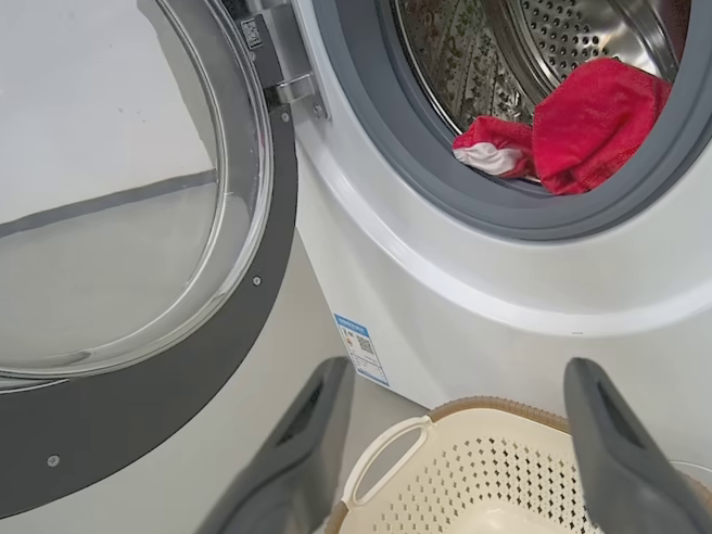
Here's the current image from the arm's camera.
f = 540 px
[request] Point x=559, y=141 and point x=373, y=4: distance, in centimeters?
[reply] approx 20.4 centimeters
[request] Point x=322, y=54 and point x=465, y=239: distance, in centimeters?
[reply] approx 20.8 centimeters
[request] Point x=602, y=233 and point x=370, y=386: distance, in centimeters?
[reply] approx 49.8 centimeters
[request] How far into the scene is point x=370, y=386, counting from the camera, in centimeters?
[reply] I'd estimate 79.8 centimeters.
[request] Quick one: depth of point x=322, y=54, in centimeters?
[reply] About 51.3 centimeters from the camera.
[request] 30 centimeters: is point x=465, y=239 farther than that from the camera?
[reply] yes
